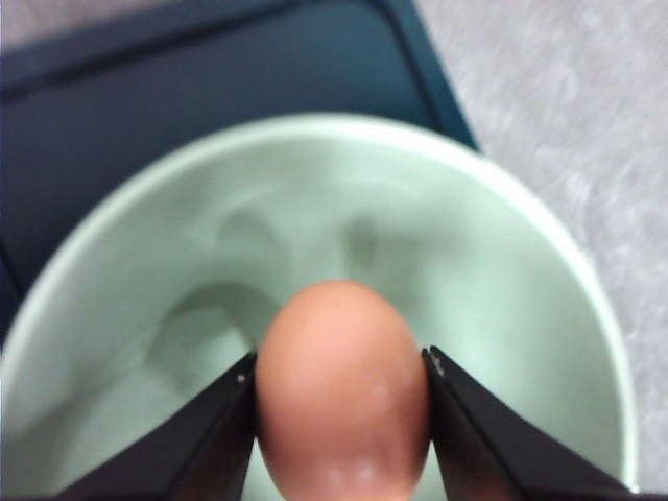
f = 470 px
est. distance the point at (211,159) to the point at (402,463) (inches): 2.9
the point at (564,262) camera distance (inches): 4.4
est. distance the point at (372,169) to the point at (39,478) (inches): 3.9
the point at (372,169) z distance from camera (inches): 4.6
